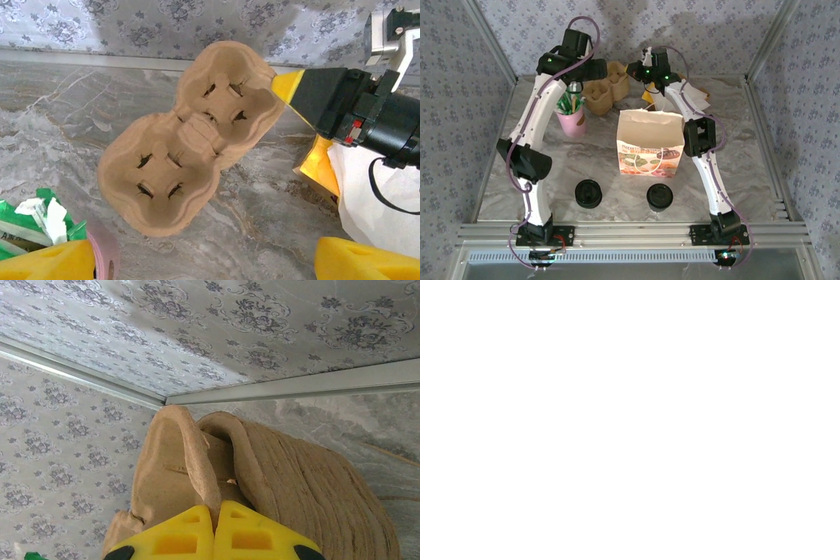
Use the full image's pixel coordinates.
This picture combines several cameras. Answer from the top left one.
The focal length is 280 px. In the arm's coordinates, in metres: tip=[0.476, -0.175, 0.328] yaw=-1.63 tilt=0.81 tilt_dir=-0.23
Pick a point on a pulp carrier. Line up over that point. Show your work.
Pulp carrier: at (182, 157)
Going straight down, the gripper lands at: (163, 250)
Gap right in the image: about 0.011 m
Gap up in the image: about 0.097 m
Image right, in the arm's axes = (cos(yaw), sin(yaw)) = (cos(-1.63), sin(-1.63)) = (-0.059, -0.998)
Image up, in the arm's axes = (-sin(yaw), cos(yaw)) = (0.998, -0.059)
Move = gap right * image right + gap up * image up = 0.011 * (-0.059, -0.998) + 0.097 * (0.998, -0.059) = (0.096, -0.017) m
Goal = tip + move = (0.476, -0.175) + (0.096, -0.017) = (0.572, -0.192) m
Distance to move = sqrt(0.096^2 + (-0.017)^2) = 0.097 m
Lined up already (within 0.02 m)? 0.097 >= 0.02, so no
